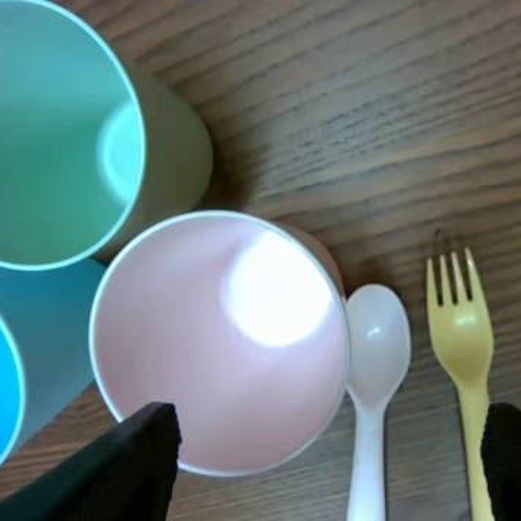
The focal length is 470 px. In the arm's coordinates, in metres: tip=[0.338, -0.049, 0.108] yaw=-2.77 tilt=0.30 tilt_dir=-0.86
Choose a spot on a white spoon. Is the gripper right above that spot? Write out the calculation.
White spoon: at (379, 330)
Spot straight below the gripper: (338, 359)
Error right in the image ≈ 0.012 m
Error up in the image ≈ -0.010 m (as if seen from straight overhead; perspective puts the point's pixel above the landing spot)
Image right, in the arm's axes = (cos(yaw), sin(yaw)) = (cos(-2.77), sin(-2.77)) = (-0.932, -0.363)
Image up, in the arm's axes = (-sin(yaw), cos(yaw)) = (0.363, -0.932)
Move = error right * image right + error up * image up = 0.012 * (-0.932, -0.363) + (-0.010) * (0.363, -0.932) = (-0.015, 0.005) m
New position = tip + move = (0.338, -0.049) + (-0.015, 0.005) = (0.323, -0.044) m
Length of the move = sqrt((-0.015)^2 + 0.005^2) = 0.016 m
Lined up (within 0.02 m)? 0.016 < 0.02, so yes
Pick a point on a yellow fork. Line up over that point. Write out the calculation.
Yellow fork: at (458, 316)
Spot straight below the gripper: (338, 359)
Error right in the image ≈ 0.045 m
Error up in the image ≈ -0.004 m
Image right, in the arm's axes = (cos(yaw), sin(yaw)) = (cos(-2.77), sin(-2.77)) = (-0.932, -0.363)
Image up, in the arm's axes = (-sin(yaw), cos(yaw)) = (0.363, -0.932)
Move = error right * image right + error up * image up = 0.045 * (-0.932, -0.363) + (-0.004) * (0.363, -0.932) = (-0.043, -0.013) m
New position = tip + move = (0.338, -0.049) + (-0.043, -0.013) = (0.295, -0.062) m
Length of the move = sqrt((-0.043)^2 + (-0.013)^2) = 0.045 m
Lined up before the move (within 0.02 m)? 0.045 >= 0.02, so no
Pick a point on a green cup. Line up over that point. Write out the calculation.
Green cup: at (52, 146)
Spot straight below the gripper: (338, 359)
Error right in the image ≈ -0.121 m
Error up in the image ≈ 0.065 m
Image right, in the arm's axes = (cos(yaw), sin(yaw)) = (cos(-2.77), sin(-2.77)) = (-0.932, -0.363)
Image up, in the arm's axes = (-sin(yaw), cos(yaw)) = (0.363, -0.932)
Move = error right * image right + error up * image up = -0.121 * (-0.932, -0.363) + 0.065 * (0.363, -0.932) = (0.136, -0.017) m
New position = tip + move = (0.338, -0.049) + (0.136, -0.017) = (0.474, -0.066) m
Length of the move = sqrt(0.136^2 + (-0.017)^2) = 0.137 m
Lined up before the move (within 0.02 m)? 0.137 >= 0.02, so no
